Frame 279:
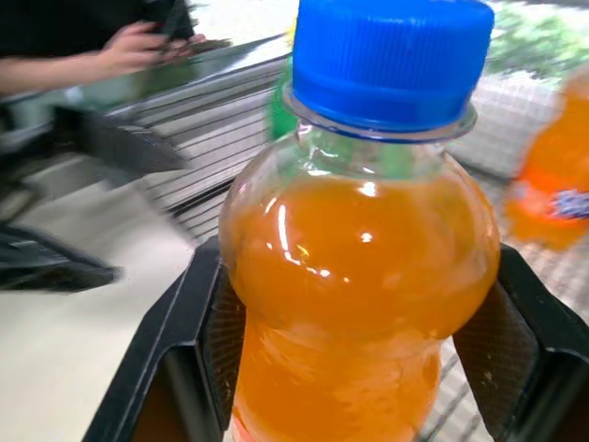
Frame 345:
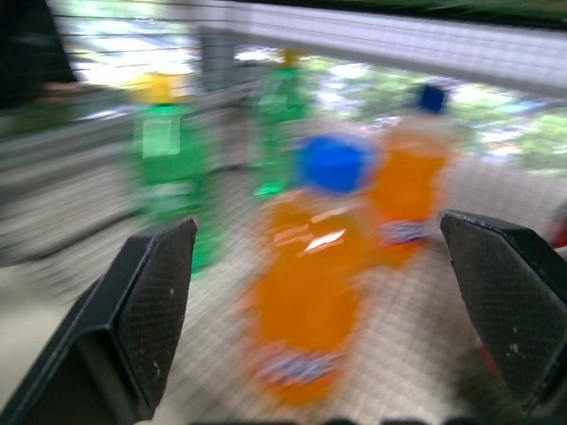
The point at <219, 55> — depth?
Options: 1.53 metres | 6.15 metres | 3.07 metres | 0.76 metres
0.76 metres
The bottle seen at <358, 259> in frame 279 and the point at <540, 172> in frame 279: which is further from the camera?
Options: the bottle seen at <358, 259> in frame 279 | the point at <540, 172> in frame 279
the point at <540, 172> in frame 279
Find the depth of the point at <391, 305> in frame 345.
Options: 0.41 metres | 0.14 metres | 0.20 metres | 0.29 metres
0.29 metres
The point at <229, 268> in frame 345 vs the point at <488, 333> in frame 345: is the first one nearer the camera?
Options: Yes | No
No
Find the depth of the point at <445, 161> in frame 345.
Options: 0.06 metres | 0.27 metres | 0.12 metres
0.27 metres
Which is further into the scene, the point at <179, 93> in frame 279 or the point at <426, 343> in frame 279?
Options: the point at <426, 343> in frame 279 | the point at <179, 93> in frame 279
the point at <179, 93> in frame 279
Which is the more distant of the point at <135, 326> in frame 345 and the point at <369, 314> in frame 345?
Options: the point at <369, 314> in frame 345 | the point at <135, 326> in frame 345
the point at <369, 314> in frame 345
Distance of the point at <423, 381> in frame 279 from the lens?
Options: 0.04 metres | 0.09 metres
0.09 metres
